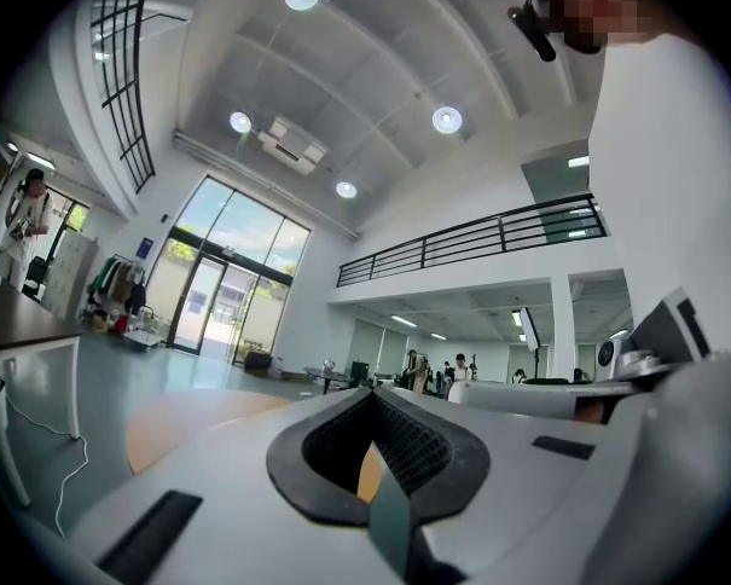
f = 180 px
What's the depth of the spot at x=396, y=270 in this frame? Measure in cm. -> ~393 centimeters
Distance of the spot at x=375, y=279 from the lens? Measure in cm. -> ~402 centimeters
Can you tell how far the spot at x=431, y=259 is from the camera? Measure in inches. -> ~129 inches
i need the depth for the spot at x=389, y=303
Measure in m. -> ~4.82 meters
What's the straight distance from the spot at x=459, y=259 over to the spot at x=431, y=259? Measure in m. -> ~0.55 meters
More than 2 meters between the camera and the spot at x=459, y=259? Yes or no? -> yes
